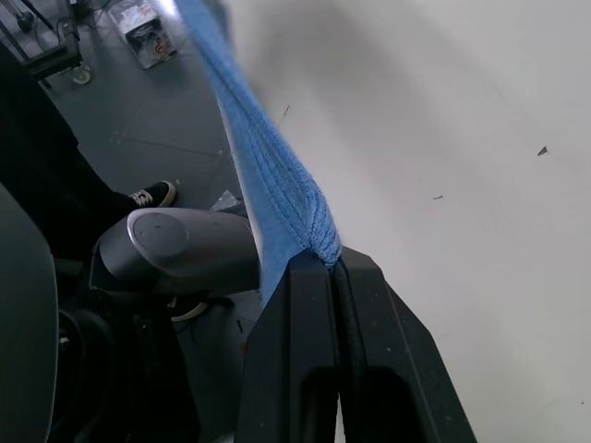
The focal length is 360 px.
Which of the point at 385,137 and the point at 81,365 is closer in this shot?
the point at 385,137

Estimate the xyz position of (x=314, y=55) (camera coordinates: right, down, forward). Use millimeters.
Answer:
(14, -119, 263)

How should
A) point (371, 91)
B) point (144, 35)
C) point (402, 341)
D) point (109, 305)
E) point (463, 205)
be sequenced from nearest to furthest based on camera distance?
1. point (402, 341)
2. point (463, 205)
3. point (371, 91)
4. point (109, 305)
5. point (144, 35)

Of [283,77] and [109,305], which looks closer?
[283,77]

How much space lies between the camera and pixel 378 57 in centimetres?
25.0

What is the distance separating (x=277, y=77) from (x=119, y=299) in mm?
237

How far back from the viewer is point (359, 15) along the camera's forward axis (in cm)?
27.4

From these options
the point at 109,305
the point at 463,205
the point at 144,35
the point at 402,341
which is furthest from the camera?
the point at 144,35

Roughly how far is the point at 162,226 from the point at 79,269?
3.98 inches

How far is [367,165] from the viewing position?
21.0 cm

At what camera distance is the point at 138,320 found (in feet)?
1.089

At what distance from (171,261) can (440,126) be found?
0.254 metres

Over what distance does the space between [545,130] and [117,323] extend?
34.5 cm

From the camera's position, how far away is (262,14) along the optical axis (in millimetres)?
298

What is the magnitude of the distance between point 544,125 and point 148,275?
1.047 ft

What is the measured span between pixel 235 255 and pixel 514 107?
11.91 inches

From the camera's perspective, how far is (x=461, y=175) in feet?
0.640

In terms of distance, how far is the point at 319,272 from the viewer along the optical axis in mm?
73

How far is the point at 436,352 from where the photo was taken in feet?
0.201

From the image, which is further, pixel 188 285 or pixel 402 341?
pixel 188 285

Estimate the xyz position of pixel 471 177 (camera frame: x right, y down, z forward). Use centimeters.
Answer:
(9.4, -2.2, 19.3)

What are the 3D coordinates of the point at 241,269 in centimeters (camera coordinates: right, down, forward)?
(-6.3, 5.9, 42.7)

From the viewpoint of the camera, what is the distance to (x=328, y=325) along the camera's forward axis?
6.3cm
